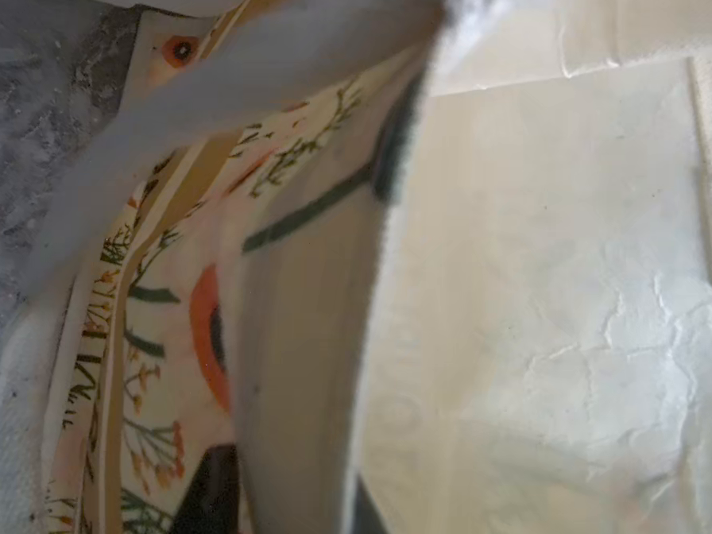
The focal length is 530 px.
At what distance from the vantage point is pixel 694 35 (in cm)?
13.0

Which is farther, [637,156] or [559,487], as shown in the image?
[559,487]

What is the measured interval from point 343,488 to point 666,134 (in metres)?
0.18

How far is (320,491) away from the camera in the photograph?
7.2cm

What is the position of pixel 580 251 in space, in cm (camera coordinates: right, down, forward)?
(8.6, -0.8, 22.4)

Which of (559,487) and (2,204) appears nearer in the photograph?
(559,487)

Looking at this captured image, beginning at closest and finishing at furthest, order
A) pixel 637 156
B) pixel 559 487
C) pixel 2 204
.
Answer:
1. pixel 637 156
2. pixel 559 487
3. pixel 2 204

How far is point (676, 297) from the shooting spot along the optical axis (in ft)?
0.73

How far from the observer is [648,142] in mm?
202

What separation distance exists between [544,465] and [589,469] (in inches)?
0.65

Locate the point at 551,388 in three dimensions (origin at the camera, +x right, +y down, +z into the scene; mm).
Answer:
(76, 43, 236)

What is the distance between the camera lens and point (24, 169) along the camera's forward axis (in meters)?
0.27

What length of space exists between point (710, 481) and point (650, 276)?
7.4cm

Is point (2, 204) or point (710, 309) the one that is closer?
point (710, 309)

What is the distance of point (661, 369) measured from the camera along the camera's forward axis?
9.12 inches

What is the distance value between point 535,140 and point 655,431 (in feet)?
0.38

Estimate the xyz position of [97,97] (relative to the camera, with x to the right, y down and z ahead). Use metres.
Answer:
(-0.159, -0.097, 0.298)

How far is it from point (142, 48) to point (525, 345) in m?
0.26

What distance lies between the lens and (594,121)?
203 millimetres

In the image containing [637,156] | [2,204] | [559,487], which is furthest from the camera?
[2,204]

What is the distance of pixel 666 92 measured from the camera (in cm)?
19.2

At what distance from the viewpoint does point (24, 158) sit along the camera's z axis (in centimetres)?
27.4

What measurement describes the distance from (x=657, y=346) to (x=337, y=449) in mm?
196
